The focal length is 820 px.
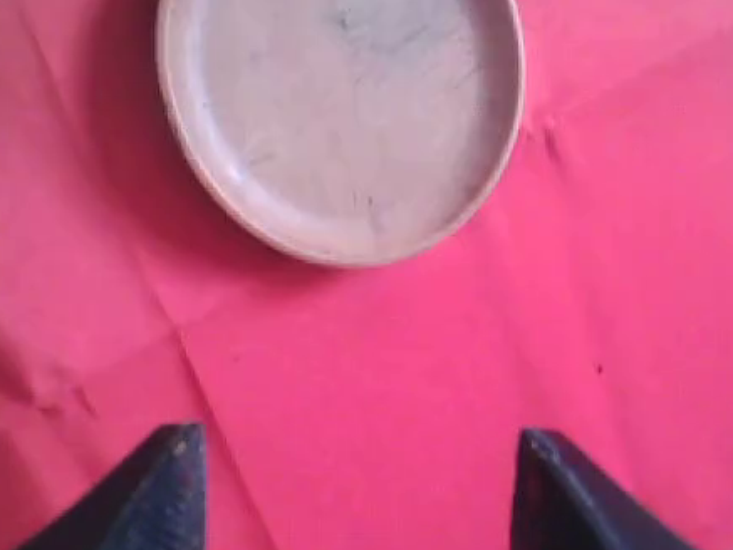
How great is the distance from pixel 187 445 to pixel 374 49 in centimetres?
23.1

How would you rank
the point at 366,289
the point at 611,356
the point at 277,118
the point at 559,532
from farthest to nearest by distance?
1. the point at 611,356
2. the point at 366,289
3. the point at 277,118
4. the point at 559,532

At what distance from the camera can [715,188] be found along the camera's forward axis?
41.4 centimetres

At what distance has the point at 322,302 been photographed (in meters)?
0.312

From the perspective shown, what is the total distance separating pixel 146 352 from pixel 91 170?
63 millimetres

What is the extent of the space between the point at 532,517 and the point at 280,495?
0.214 m

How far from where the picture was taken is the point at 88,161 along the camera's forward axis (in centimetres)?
26.6

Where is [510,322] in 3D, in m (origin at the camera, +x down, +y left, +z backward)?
(0.021, -0.062, -0.358)

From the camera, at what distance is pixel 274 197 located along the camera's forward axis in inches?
11.43

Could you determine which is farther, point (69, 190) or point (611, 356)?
point (611, 356)

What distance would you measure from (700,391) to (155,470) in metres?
0.381

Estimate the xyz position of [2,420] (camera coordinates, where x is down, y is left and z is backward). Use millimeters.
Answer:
(45, 113, -259)

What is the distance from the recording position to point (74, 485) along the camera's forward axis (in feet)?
0.889

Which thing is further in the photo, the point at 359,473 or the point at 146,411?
the point at 359,473

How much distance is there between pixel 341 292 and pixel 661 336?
0.590ft

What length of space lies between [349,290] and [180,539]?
0.710ft

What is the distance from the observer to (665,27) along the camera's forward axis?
0.386 m

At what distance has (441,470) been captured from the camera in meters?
0.346

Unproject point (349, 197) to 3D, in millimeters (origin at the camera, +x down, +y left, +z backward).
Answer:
(-29, 6, -306)

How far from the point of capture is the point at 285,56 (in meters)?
0.292

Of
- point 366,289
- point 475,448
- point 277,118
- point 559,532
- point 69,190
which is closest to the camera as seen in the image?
point 559,532

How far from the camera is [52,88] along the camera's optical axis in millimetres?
260
